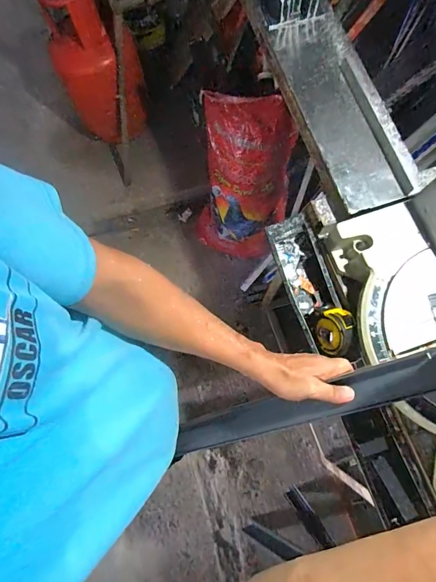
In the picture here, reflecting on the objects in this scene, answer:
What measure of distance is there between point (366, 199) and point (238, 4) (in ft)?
3.19

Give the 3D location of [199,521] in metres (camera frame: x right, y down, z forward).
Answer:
(-0.066, 0.824, 1.285)

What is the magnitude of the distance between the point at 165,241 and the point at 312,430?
96.7 centimetres

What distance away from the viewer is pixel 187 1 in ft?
3.97

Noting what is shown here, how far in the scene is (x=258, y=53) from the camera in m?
1.01

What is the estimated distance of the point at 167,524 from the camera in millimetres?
1293

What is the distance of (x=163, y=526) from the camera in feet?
4.23

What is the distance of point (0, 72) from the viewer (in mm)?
1383

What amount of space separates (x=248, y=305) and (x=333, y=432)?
0.57 meters

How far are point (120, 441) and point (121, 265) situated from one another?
0.575 feet

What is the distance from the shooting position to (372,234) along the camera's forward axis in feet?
1.96

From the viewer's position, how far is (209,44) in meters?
1.31

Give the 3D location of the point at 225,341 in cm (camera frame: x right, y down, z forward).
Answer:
(1.0, 6.3, 45.2)

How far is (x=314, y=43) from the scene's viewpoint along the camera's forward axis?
0.69m

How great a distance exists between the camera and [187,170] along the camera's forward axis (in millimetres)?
1485

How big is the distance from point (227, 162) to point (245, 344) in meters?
0.75

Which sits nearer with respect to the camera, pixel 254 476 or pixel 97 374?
pixel 97 374

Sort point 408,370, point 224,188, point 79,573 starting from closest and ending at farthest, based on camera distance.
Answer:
1. point 79,573
2. point 408,370
3. point 224,188

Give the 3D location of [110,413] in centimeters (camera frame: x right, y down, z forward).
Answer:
(-10.3, 11.8, 34.4)

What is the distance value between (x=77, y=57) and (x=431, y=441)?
1.53 metres

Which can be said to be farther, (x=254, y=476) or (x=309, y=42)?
(x=254, y=476)

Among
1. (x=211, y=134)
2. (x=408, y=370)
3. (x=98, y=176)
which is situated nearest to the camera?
(x=408, y=370)

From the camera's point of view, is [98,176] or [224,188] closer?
[224,188]
